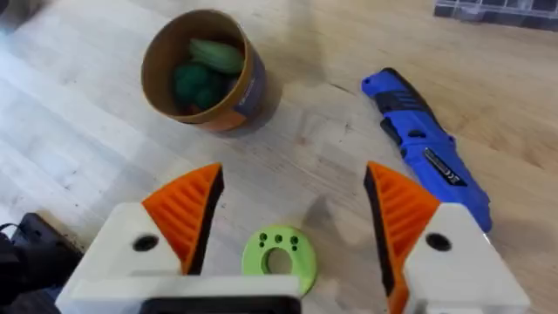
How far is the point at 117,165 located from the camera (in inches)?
19.12

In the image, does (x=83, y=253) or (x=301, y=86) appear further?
(x=83, y=253)

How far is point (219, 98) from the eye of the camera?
0.421 metres

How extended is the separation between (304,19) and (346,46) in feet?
0.247

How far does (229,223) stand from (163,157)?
0.474ft

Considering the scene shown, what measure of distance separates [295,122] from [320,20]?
14.8 centimetres

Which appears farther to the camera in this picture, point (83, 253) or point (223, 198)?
point (83, 253)

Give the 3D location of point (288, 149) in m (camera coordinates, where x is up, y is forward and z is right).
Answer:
(0.004, 0.412, 0.007)

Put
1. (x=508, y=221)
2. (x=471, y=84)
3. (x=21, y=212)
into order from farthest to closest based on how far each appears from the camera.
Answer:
(x=21, y=212), (x=471, y=84), (x=508, y=221)

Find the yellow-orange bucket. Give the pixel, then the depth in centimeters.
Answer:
[205,70], 40.9 centimeters

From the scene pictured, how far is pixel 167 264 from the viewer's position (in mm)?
108

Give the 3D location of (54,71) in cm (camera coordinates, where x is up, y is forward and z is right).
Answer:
(14.4, 56.9, -40.8)

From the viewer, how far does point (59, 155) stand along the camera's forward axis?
1.718ft

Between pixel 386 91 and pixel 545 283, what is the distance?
0.245 meters

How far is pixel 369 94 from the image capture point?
0.375 m

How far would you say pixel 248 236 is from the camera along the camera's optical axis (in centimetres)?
40.4

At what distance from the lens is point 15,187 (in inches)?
21.17

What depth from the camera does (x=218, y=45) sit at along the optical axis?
1.310ft
